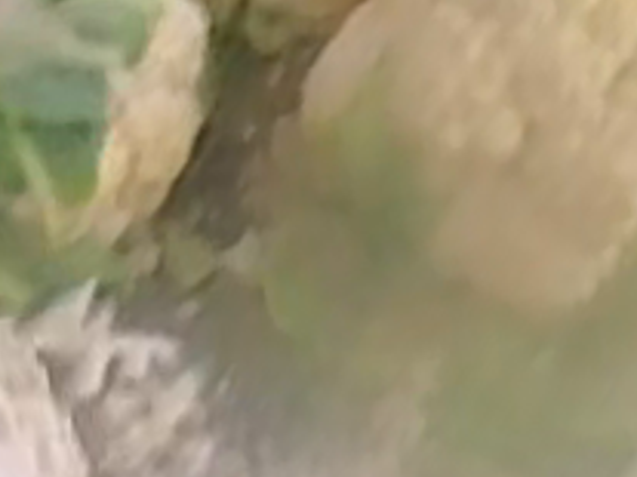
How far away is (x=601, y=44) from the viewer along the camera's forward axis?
0.753 m

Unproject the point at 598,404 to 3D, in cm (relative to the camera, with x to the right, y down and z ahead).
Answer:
(10.6, 6.4, 76.4)

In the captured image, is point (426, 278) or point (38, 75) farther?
point (426, 278)

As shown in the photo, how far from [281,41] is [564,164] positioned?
16.9 centimetres

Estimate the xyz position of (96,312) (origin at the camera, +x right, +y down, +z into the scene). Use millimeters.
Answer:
(-87, 29, 770)

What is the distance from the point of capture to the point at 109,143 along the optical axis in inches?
29.21

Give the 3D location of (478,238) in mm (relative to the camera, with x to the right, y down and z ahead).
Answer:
(61, 0, 771)

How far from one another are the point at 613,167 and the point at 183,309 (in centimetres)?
17.7

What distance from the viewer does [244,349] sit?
77.5 cm

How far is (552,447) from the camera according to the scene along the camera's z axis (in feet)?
2.448

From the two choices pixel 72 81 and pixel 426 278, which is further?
pixel 426 278

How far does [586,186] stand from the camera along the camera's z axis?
0.750m

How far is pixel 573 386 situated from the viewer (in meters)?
0.771

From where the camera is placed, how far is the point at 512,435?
752 millimetres

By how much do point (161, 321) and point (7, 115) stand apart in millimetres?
115

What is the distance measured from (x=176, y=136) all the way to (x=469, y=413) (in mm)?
159

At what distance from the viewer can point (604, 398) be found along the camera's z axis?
0.767 metres

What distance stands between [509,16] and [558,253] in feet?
0.307

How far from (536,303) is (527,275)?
0.046 ft

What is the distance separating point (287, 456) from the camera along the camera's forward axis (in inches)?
28.97
